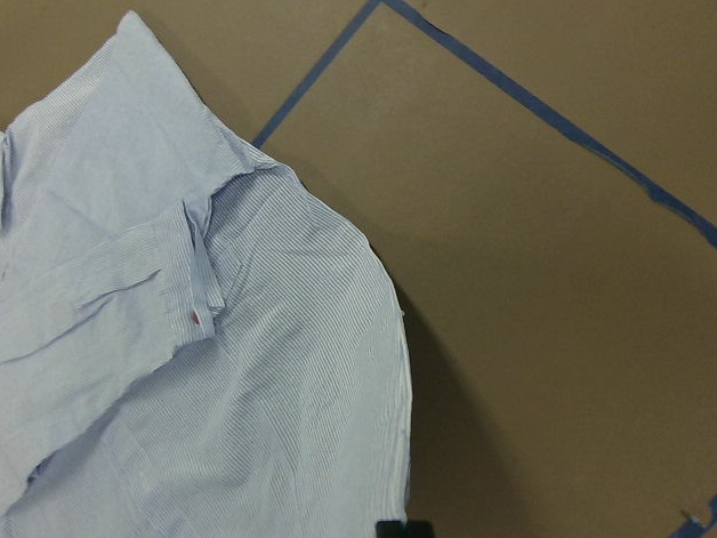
what depth is pixel x=637, y=159 at
[cm] Format: JSON -> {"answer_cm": 33.6}
Between pixel x=346, y=504 and pixel x=633, y=138, which is nearer the lens? Format: JSON -> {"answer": "pixel x=346, y=504"}
As seen in the photo, which lies farther from the camera: pixel x=163, y=81 or pixel x=575, y=266? Format: JSON -> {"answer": "pixel x=163, y=81"}
